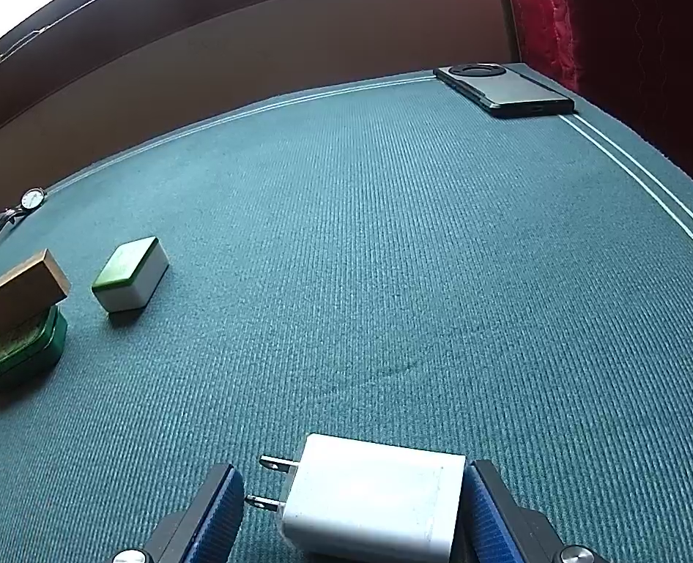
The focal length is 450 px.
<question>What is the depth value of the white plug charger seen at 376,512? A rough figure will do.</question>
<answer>It's roughly 0.10 metres from the lens.</answer>
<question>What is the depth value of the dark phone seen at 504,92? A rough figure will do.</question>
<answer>It's roughly 0.35 metres from the lens.</answer>
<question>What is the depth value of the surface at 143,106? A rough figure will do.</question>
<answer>It's roughly 0.64 metres from the lens.</answer>
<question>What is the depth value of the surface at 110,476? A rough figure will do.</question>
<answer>It's roughly 0.14 metres from the lens.</answer>
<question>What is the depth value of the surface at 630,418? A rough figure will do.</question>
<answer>It's roughly 0.12 metres from the lens.</answer>
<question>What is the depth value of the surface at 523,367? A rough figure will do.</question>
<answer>It's roughly 0.15 metres from the lens.</answer>
